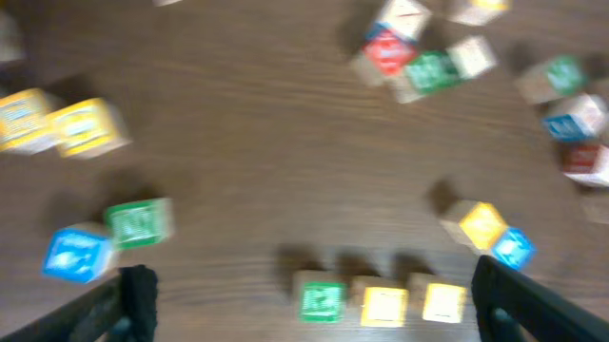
Plotting raw top-origin pixel (x, y) centers on a standard y-up chart, which point sits nearer the chart's bottom, the yellow cube near [88, 124] or the green cube near [140, 219]?
A. the yellow cube
B. the green cube
A
If the camera pans left, does the yellow cube near [88, 124] leave the frame earlier or later than whatever is at the centre right now?
A. later
B. earlier
A
To close the gap between the blue cube near [512, 250] and the green cube near [140, 219] by moving only the blue cube near [512, 250], which way should the arm slide it in the image, right or left?
A. left
B. right
A
Splitting the image with a vertical line between the blue cube near [512, 250] and the yellow cube near [88, 124], is the yellow cube near [88, 124] in the left or right part?
A. right
B. left
B
If this photo were flipped upside down, would the yellow cube near [88, 124] appear below the green cube near [140, 219]?
A. yes
B. no
A
